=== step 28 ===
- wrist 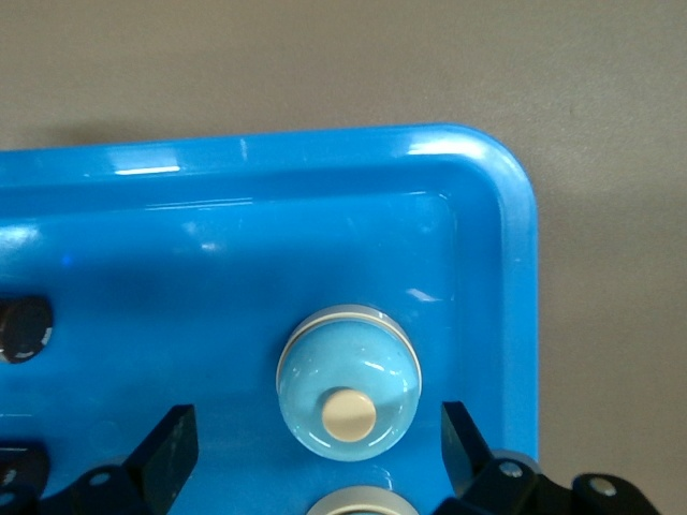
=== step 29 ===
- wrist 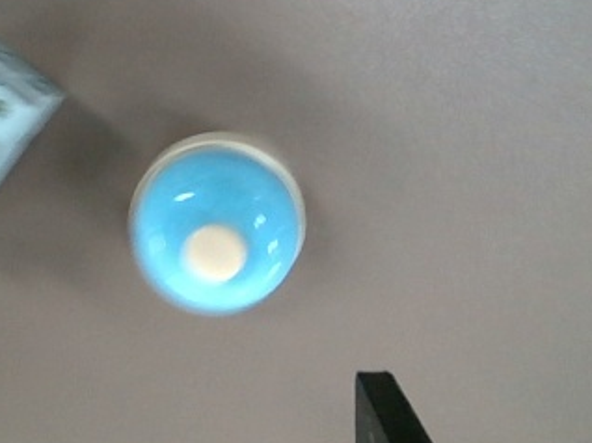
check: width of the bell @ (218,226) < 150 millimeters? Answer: Yep
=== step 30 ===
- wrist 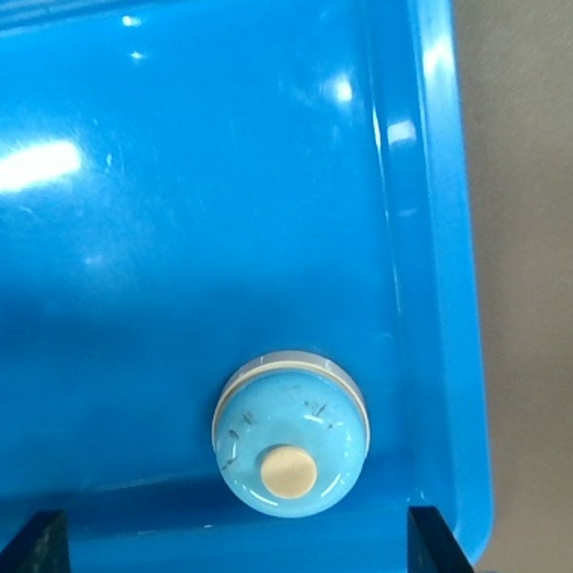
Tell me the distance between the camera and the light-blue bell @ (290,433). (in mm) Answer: 208 millimeters
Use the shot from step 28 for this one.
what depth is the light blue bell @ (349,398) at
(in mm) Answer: 155 millimeters
